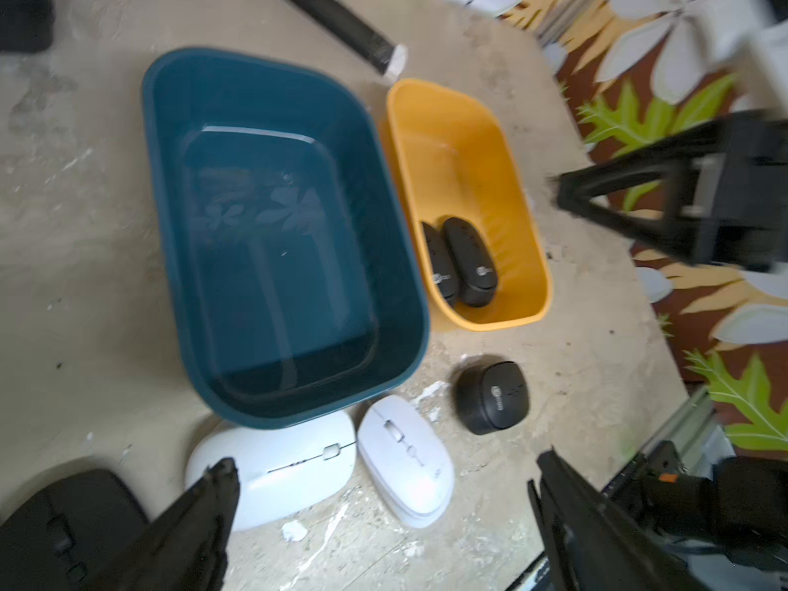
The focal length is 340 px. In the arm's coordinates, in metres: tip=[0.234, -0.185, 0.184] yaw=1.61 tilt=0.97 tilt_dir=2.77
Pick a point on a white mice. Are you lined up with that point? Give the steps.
White mice: at (277, 474)
Where the gripper would land, going straight down: (280, 452)
Error right in the image ≈ 0.000 m
Error up in the image ≈ -0.011 m
Image right, in the arm's axes = (cos(yaw), sin(yaw)) = (cos(1.61), sin(1.61)) = (-0.039, 0.999)
Image up, in the arm's axes = (-sin(yaw), cos(yaw)) = (-0.999, -0.039)
Move = error right × image right + error up × image up = 0.000 × (-0.039, 0.999) + (-0.011) × (-0.999, -0.039) = (0.011, 0.000) m
New position = tip + move = (0.234, -0.185) + (0.011, 0.000) = (0.245, -0.185) m
Distance to move = √(0.011² + 0.000²) = 0.011 m
Lined up (within 0.02 m)? 0.011 < 0.02, so yes
